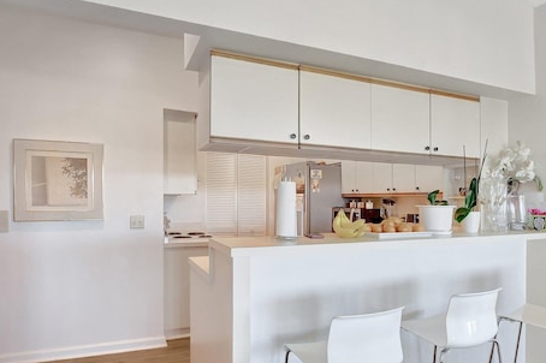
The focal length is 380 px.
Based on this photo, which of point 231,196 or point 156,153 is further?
point 231,196

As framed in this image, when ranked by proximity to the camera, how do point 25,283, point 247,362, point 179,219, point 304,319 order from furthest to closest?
point 179,219 → point 25,283 → point 304,319 → point 247,362

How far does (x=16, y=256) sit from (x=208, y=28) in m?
2.46

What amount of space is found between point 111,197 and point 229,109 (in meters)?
1.80

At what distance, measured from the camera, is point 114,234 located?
10.8 feet

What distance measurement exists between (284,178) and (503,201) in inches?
108

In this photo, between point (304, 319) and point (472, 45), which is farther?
point (472, 45)

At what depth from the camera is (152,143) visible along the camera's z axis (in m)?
3.44

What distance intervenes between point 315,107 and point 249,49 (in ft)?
1.64

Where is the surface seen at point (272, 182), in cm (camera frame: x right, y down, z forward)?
(-1, 1, 507)

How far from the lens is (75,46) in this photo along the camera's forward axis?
3.21 metres

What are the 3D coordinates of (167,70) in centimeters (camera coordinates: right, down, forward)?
(-97, -103, 353)

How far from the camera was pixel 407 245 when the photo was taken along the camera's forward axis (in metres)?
1.94

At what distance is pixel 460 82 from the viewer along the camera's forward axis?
99.2 inches

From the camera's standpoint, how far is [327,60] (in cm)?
219

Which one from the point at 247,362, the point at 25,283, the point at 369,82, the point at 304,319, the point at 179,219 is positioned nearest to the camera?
the point at 247,362

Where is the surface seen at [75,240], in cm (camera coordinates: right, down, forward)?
(-166, 50, 315)

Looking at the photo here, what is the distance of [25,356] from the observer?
9.65 ft

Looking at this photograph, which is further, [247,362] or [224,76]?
[224,76]

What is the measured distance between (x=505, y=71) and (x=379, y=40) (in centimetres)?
112

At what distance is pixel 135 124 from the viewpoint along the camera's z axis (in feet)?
11.1

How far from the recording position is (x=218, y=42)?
1.98 m

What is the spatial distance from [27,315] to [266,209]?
9.41 ft
